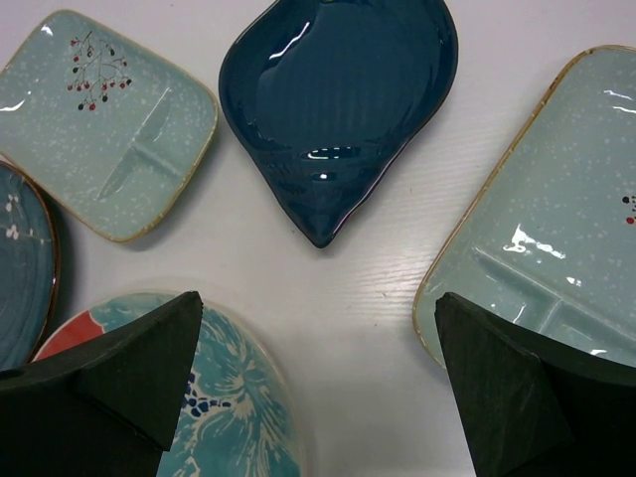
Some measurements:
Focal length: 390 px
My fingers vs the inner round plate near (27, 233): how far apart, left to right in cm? left by 23.0
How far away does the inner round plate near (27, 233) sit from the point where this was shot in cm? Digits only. 30.4
